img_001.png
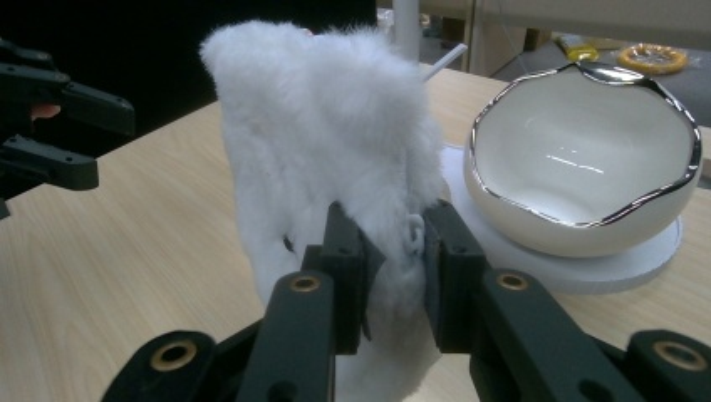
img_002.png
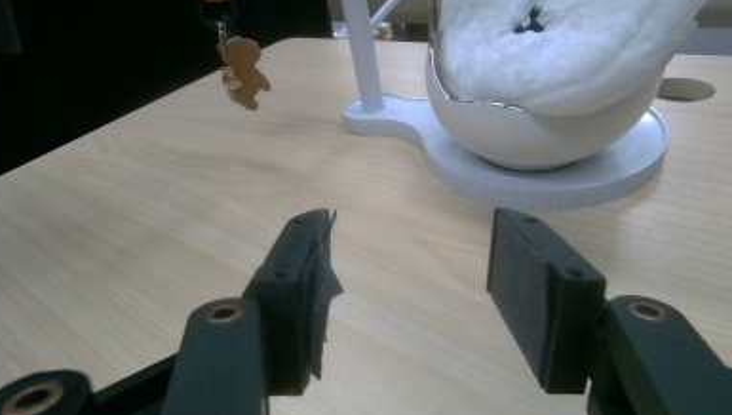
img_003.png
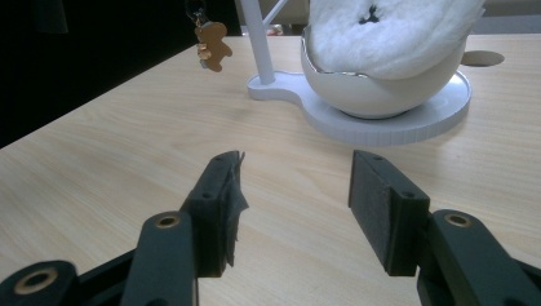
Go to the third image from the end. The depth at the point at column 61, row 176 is 199 mm.
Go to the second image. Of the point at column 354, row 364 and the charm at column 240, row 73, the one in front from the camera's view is the point at column 354, row 364.
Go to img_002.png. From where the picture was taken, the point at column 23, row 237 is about 329 mm away.
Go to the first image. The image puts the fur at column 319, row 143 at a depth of 95 mm.
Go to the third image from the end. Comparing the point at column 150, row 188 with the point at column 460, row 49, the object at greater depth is the point at column 150, row 188.
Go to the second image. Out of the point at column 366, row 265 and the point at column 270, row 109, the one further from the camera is the point at column 270, row 109.
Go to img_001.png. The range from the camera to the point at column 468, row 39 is 1638 mm.
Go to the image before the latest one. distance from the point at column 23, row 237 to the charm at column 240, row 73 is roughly 217 mm
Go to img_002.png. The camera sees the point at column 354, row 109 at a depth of 383 mm.
